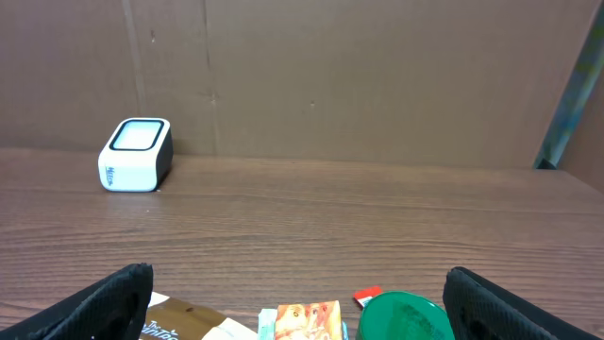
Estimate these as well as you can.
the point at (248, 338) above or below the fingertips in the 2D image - below
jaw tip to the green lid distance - 14.1 cm
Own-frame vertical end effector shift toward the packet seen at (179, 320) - down
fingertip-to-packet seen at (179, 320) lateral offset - left: 10.6 cm
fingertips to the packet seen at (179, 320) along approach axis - 11.5 cm
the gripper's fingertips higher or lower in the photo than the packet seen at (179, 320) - higher
